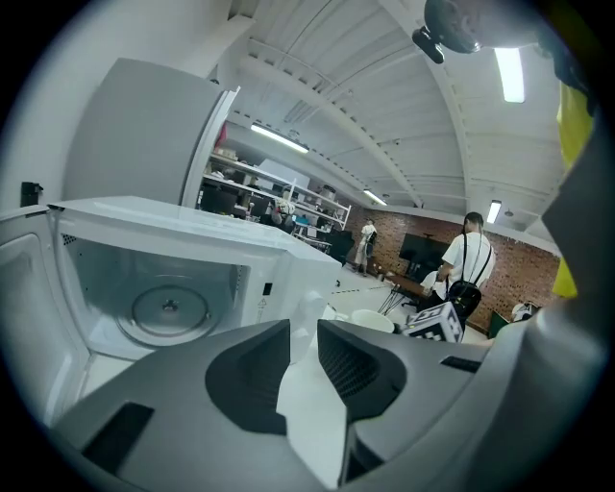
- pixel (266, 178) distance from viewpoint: 3189mm.
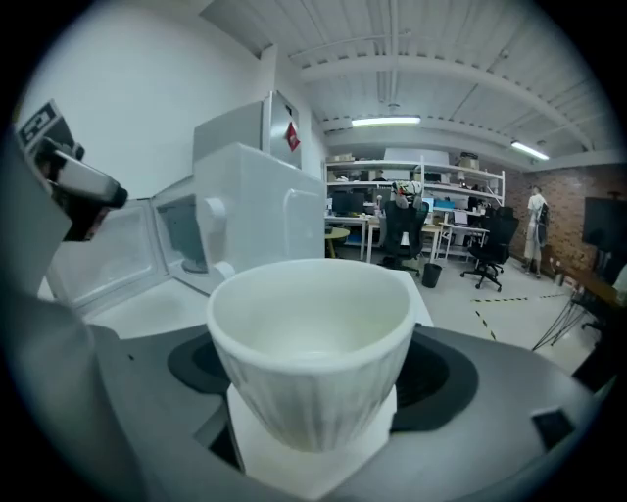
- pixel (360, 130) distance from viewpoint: 2910mm.
